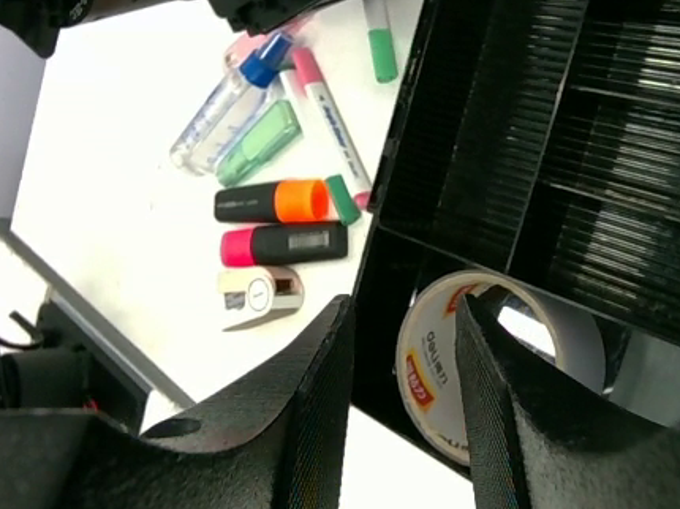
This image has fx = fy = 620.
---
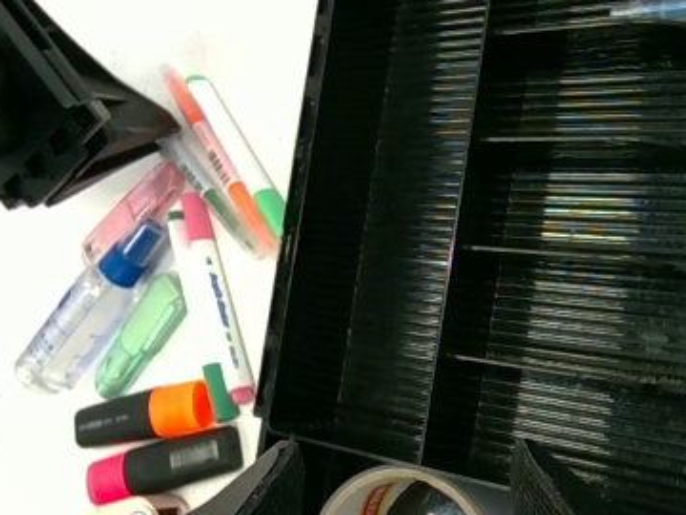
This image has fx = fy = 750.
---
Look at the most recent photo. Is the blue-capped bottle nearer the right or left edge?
Left
